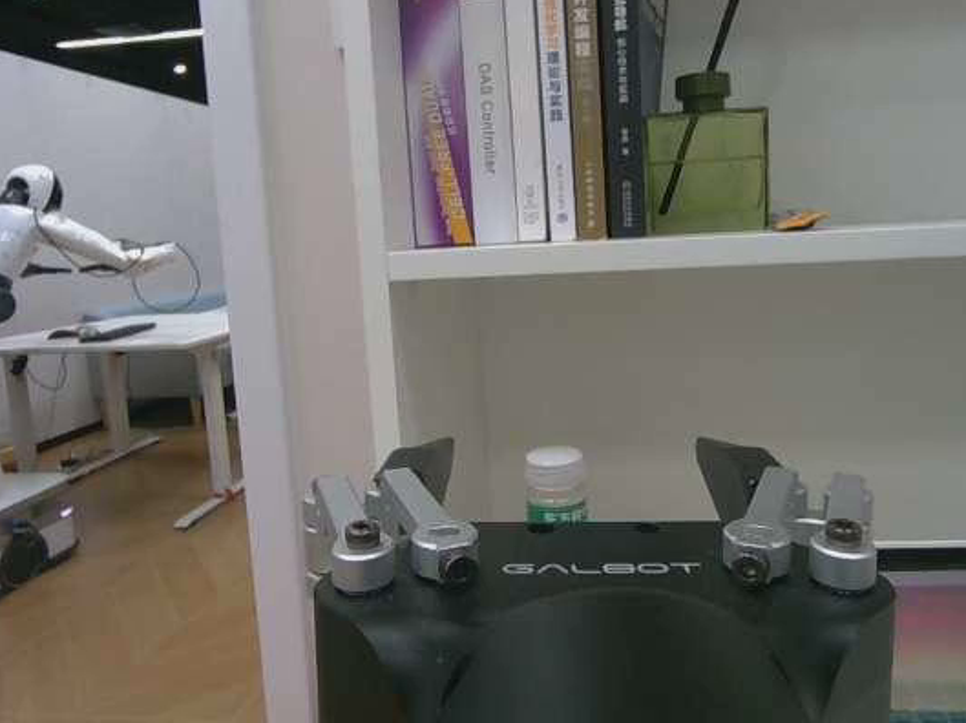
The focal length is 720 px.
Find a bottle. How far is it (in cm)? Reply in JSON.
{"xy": [557, 471], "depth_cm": 46.8}
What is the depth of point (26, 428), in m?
3.062
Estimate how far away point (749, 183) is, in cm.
52.4
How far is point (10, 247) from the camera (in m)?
2.405
